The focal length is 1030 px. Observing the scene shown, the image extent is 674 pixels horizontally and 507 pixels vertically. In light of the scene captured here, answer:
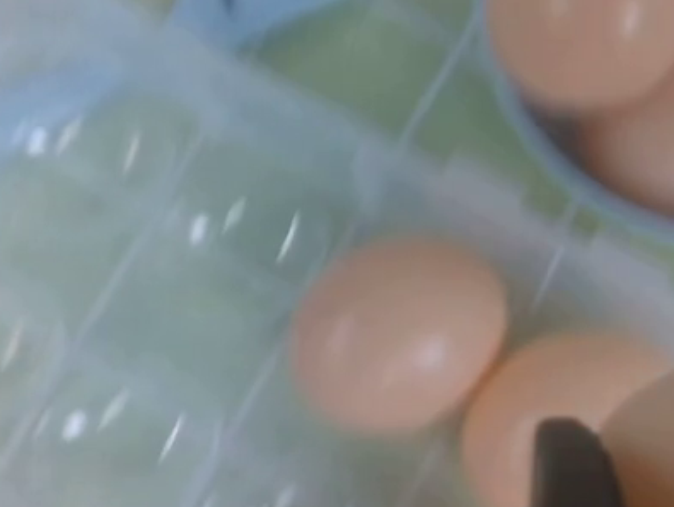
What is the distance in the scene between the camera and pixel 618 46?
0.20m

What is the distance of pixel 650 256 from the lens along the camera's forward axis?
0.835 ft

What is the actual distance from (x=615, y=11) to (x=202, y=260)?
126 millimetres

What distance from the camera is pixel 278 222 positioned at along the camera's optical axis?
0.901 feet

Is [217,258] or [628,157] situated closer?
[628,157]

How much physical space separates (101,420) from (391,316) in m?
0.09

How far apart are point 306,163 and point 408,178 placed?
2.8 centimetres

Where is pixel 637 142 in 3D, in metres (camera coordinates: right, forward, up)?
(0.066, 0.226, 0.025)

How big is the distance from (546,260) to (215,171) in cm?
9.1

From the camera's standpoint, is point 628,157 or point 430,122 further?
point 430,122

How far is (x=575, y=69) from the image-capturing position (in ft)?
0.68

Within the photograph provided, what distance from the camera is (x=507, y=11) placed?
21.4 cm

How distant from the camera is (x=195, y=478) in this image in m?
0.27

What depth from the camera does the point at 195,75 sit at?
11.05 inches

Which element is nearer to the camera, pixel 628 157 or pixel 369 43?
pixel 628 157

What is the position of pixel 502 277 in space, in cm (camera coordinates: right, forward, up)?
(4.2, 25.9, -0.6)

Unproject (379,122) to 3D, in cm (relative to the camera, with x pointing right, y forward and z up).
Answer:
(1.1, 27.1, 3.4)

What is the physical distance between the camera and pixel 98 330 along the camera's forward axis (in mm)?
276

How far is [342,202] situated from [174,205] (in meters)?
0.04

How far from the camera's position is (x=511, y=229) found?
26.1 centimetres
